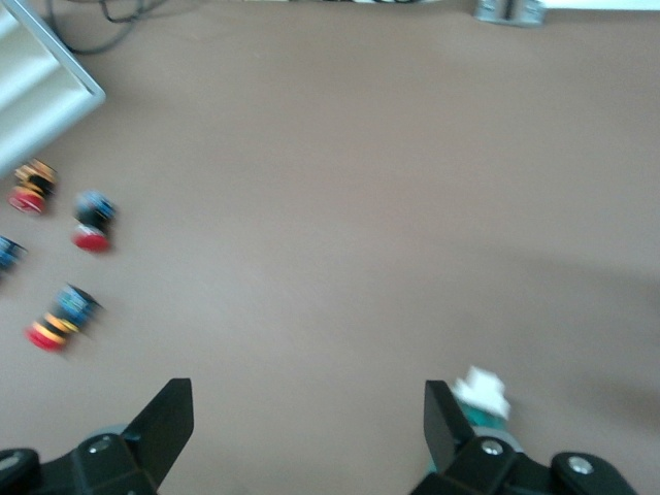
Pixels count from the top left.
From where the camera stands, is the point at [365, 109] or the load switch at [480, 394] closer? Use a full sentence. The nearer to the camera, of the point at [365, 109] and the load switch at [480, 394], is the load switch at [480, 394].
